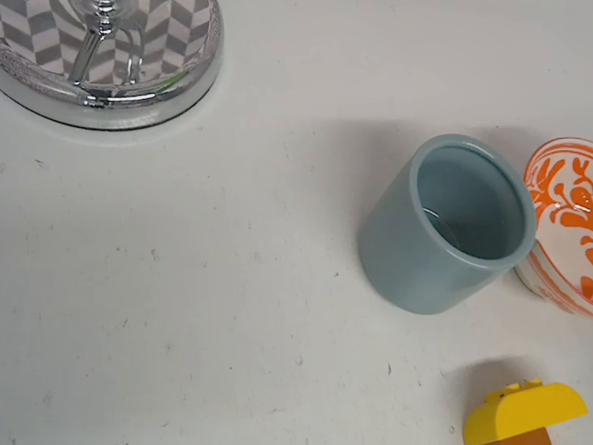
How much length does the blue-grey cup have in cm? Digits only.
9.8
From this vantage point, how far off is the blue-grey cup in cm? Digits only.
31.0
